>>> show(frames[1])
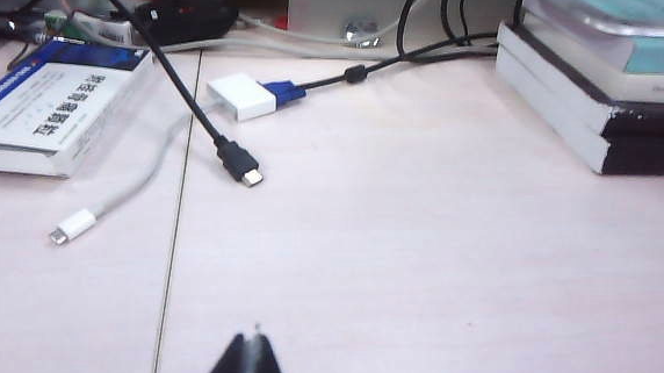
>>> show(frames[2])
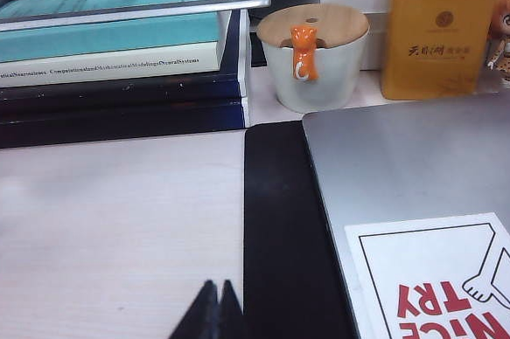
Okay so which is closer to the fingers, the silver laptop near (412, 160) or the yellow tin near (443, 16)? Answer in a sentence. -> Closer one's the silver laptop.
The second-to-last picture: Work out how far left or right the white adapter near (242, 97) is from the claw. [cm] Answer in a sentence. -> That's 4.8 cm left.
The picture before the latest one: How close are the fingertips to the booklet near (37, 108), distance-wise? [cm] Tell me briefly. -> 36.3 cm in a straight line.
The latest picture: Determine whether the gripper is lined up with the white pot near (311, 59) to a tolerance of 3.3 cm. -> No
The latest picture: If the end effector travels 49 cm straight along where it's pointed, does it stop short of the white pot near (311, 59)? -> No
